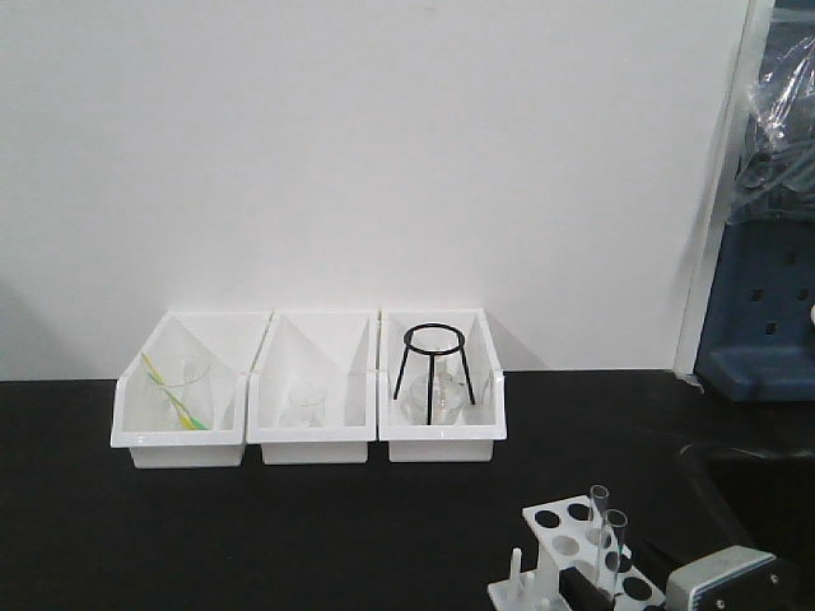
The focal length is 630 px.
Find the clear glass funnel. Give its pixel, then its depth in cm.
(192, 400), 91.4 cm
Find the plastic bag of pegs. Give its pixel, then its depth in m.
(776, 180), 0.778 m
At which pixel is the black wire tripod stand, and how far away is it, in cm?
(432, 340), 94.5 cm
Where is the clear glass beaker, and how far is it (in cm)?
(306, 399), 90.3 cm
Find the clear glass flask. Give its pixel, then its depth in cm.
(450, 397), 86.3 cm
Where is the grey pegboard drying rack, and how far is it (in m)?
(757, 344), 0.946 m
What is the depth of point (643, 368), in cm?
100.1
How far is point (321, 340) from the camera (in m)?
0.94
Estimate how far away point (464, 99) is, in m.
0.82
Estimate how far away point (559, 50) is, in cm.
80.1
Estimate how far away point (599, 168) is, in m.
0.86
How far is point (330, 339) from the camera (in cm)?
94.2
